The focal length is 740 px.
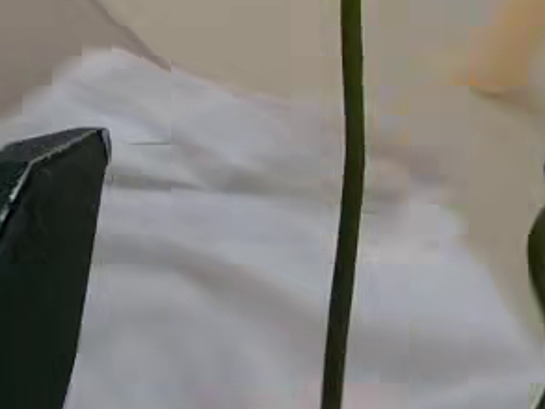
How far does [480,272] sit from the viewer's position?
41.4 centimetres

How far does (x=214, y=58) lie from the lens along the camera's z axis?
509 mm

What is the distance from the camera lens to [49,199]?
7.7 centimetres

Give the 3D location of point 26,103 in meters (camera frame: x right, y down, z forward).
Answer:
(-0.133, -0.055, 0.394)

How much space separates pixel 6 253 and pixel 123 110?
0.353 m

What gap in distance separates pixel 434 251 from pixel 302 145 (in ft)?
0.324

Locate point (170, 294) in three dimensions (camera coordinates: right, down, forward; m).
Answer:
(-0.043, 0.037, 0.318)

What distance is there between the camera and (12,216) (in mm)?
69

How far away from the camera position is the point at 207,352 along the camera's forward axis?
30.1 centimetres

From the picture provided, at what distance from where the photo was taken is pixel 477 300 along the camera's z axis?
1.283ft

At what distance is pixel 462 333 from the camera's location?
1.203 feet

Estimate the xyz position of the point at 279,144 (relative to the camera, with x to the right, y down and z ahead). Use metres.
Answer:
(0.004, -0.036, 0.434)

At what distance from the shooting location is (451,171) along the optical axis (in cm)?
50.5

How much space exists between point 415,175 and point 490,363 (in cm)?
15.8

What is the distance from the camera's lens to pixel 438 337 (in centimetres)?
35.8
